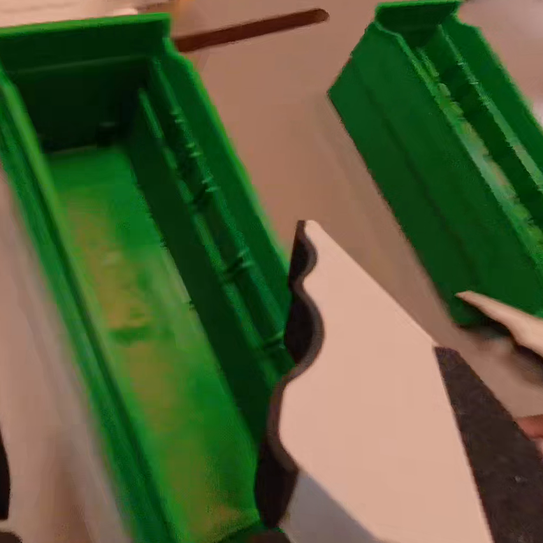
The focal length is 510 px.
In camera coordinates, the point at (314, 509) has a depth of 71 millimeters.
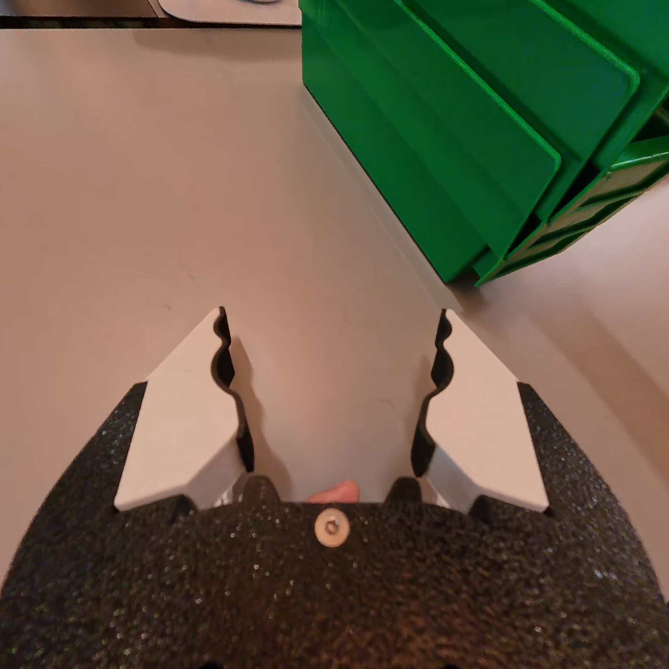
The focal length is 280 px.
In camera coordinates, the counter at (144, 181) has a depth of 201 millimeters.
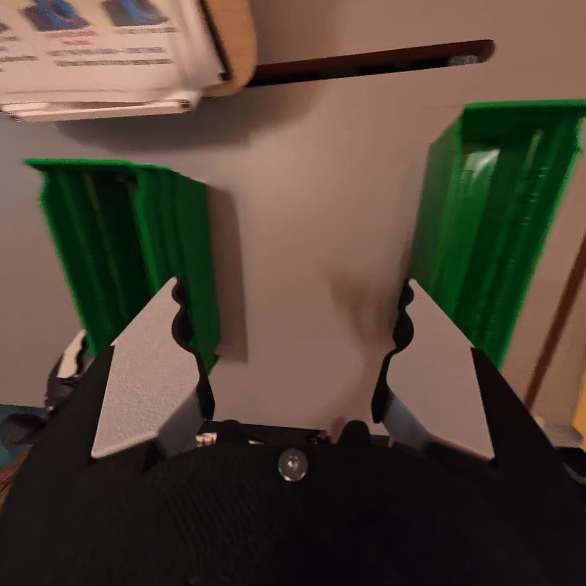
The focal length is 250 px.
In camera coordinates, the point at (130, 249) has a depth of 333 millimeters.
